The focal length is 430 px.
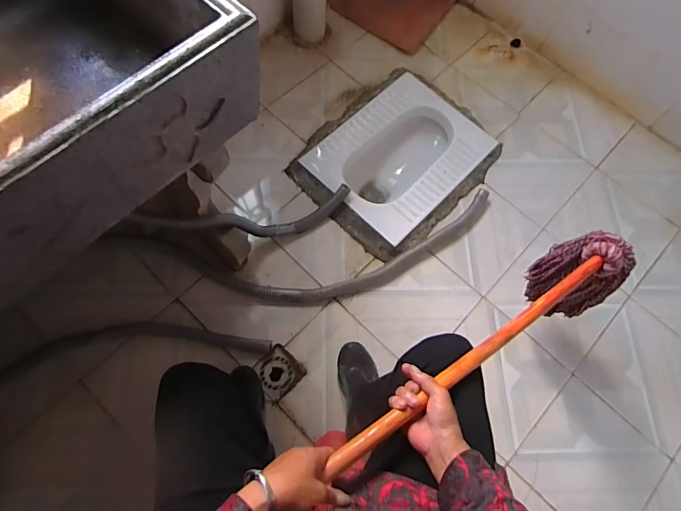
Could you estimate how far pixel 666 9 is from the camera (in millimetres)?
1193

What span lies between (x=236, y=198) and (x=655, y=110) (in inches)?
54.71

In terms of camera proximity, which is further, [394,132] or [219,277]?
[394,132]

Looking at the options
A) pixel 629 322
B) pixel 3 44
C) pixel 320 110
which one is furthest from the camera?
pixel 320 110

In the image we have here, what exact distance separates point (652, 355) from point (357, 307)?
831 mm

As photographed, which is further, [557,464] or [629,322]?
[629,322]

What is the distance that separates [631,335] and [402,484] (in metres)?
0.987

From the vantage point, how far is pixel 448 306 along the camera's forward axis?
4.034 ft

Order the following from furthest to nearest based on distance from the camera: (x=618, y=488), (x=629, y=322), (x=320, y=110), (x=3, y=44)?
(x=320, y=110) > (x=629, y=322) > (x=618, y=488) > (x=3, y=44)

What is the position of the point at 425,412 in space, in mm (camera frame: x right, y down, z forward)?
(119, 220, 607)

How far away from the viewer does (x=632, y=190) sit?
1383 millimetres

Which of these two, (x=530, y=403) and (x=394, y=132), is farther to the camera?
(x=394, y=132)

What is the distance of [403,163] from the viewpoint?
57.56 inches

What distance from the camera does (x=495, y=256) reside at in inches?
50.73

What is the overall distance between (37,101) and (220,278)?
1.999 ft

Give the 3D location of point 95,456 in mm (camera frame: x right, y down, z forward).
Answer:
(-603, 494, 1067)

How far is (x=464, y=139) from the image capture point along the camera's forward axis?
141.9cm

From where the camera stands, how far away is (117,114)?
49.9cm

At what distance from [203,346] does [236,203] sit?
45.0 centimetres

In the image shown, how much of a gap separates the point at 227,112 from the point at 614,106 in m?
1.430

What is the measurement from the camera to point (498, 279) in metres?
1.263

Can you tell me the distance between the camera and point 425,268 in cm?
126.1

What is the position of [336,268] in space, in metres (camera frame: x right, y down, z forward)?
(-0.010, 0.038, 1.237)
